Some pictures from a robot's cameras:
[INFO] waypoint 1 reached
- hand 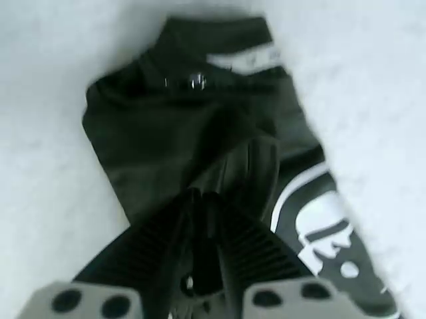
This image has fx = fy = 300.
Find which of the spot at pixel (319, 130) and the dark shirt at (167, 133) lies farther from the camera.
the spot at pixel (319, 130)
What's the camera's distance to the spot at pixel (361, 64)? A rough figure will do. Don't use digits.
eighteen centimetres
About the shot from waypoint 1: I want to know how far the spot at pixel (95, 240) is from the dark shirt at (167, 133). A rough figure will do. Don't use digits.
nine centimetres
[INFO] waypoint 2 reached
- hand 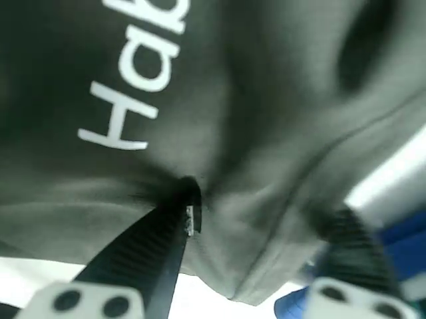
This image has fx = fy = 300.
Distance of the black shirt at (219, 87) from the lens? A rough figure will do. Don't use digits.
nine centimetres
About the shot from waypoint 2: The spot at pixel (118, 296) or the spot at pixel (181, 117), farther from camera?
the spot at pixel (181, 117)
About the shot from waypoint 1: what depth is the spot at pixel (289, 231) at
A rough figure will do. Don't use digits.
nineteen centimetres
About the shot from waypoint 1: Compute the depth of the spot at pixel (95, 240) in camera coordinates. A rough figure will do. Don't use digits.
nineteen centimetres
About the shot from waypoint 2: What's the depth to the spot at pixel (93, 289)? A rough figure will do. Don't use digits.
seven centimetres
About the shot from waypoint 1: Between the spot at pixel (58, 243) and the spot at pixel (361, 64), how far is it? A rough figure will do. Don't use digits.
twenty-one centimetres
